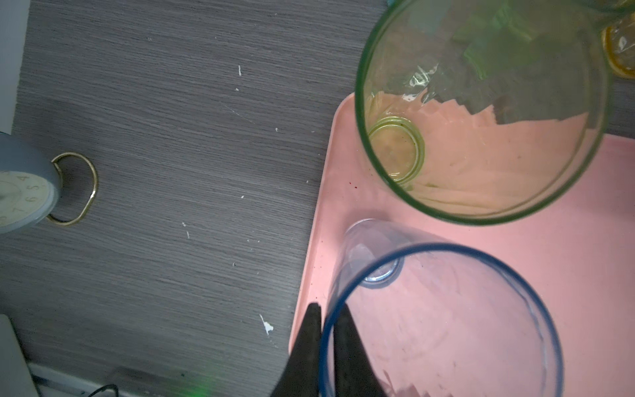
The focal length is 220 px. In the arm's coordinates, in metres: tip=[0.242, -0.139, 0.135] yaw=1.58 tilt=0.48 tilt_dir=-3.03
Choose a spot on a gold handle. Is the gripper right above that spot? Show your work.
Gold handle: at (71, 222)
Where the gripper would land: (329, 248)
Gap right in the image ≈ -0.277 m
Gap up in the image ≈ 0.024 m
Image right, in the arm's axes = (cos(yaw), sin(yaw)) = (cos(1.58), sin(1.58)) = (-0.009, 1.000)
Image up, in the arm's axes = (-sin(yaw), cos(yaw)) = (-1.000, -0.009)
Move = gap right · image right + gap up · image up = -0.277 · (-0.009, 1.000) + 0.024 · (-1.000, -0.009) = (-0.022, -0.277) m
New position = tip + move = (0.242, -0.139) + (-0.022, -0.277) = (0.220, -0.416) m
Distance to move = √((-0.022)² + (-0.277)²) = 0.278 m
Lined up (within 0.02 m)? 0.278 ≥ 0.02, so no
